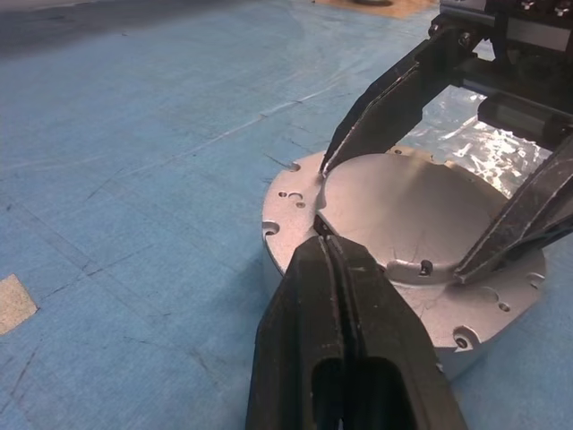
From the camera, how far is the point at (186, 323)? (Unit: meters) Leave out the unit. 0.128
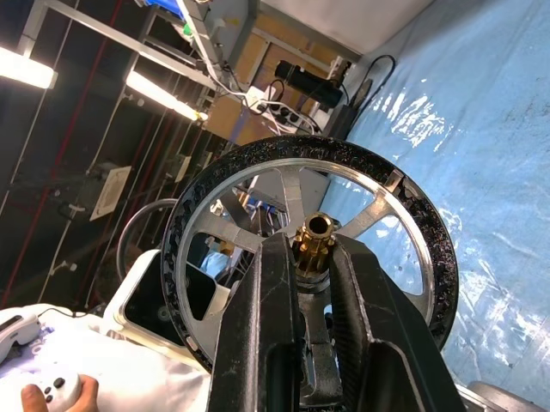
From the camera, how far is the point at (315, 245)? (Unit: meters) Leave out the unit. 0.095
